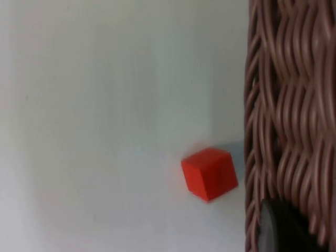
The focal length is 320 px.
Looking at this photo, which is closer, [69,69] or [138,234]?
[69,69]

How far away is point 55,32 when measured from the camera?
0.205 metres

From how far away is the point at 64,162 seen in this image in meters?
0.216

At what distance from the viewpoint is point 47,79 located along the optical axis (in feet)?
0.675

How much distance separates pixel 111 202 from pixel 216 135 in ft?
0.330

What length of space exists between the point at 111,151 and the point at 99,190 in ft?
0.094

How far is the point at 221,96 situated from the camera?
266mm

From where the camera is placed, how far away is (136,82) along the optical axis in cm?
23.2

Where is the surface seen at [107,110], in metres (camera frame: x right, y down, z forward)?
(-0.044, -0.015, 0.225)

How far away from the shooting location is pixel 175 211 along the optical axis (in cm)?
25.9

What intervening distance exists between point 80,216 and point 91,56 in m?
0.110

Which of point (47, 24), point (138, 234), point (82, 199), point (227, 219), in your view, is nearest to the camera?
point (47, 24)

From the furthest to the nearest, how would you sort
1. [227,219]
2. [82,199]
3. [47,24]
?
[227,219] → [82,199] → [47,24]

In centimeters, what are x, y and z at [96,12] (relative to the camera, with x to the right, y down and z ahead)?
(-4.9, -7.9, 21.4)

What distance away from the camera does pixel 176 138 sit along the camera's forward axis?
0.252 meters

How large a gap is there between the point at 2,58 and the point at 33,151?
59mm

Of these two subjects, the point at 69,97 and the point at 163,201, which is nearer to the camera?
the point at 69,97

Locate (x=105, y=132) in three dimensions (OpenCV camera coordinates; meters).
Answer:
(-0.046, 0.000, 0.226)

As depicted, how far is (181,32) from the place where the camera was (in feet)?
0.798

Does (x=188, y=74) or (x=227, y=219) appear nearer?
(x=188, y=74)

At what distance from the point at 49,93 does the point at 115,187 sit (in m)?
0.080

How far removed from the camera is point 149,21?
0.231 meters

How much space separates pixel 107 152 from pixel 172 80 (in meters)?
0.073
